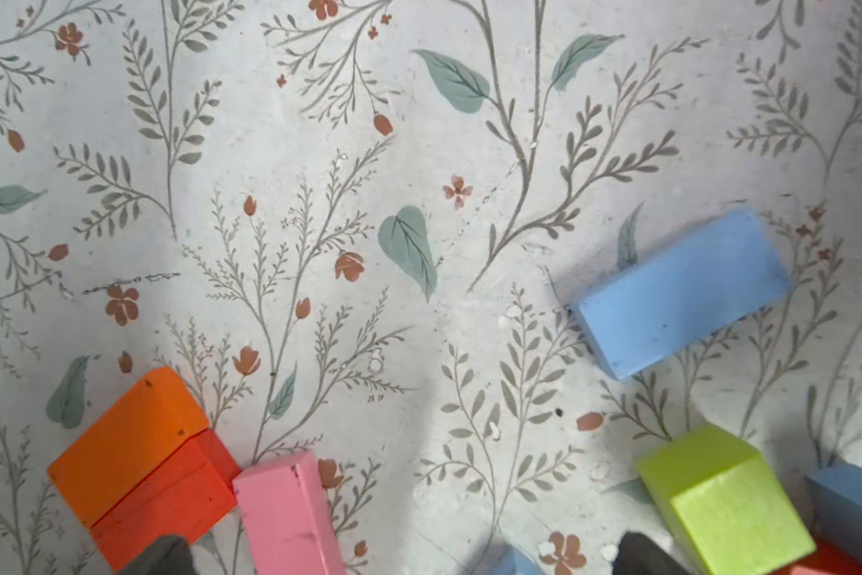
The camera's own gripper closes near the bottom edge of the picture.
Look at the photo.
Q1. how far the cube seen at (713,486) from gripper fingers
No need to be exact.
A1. 9cm.

